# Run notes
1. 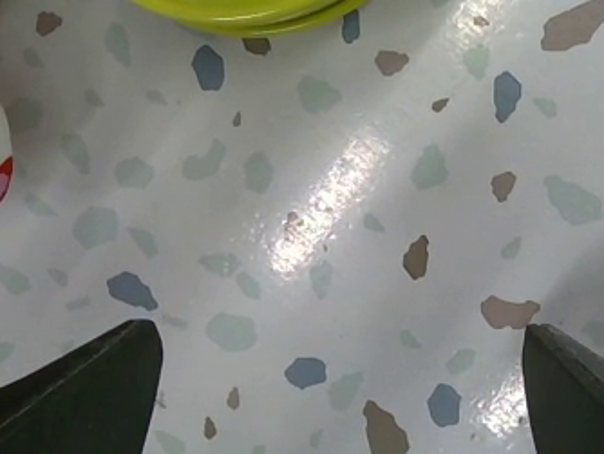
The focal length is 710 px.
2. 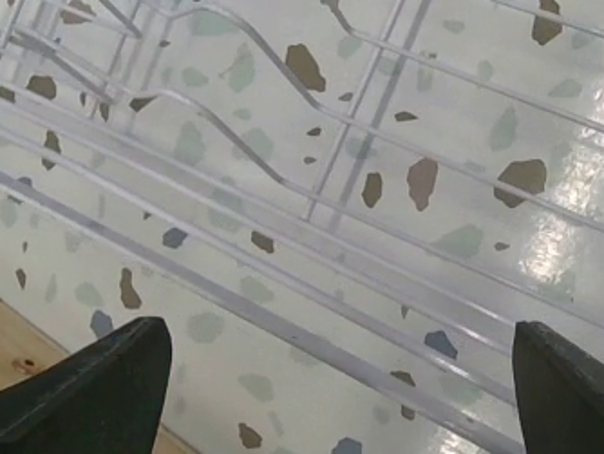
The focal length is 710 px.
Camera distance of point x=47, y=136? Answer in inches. 13.8
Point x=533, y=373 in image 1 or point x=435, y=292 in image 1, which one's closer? point x=533, y=373 in image 1
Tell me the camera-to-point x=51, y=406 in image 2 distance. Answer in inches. 3.9
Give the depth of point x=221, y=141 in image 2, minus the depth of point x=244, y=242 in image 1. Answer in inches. 2.1
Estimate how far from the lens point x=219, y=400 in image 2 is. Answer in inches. 12.0
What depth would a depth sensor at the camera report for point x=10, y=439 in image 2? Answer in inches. 3.5
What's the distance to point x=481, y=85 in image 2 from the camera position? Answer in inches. 10.4
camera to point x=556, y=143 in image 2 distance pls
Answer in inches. 10.0
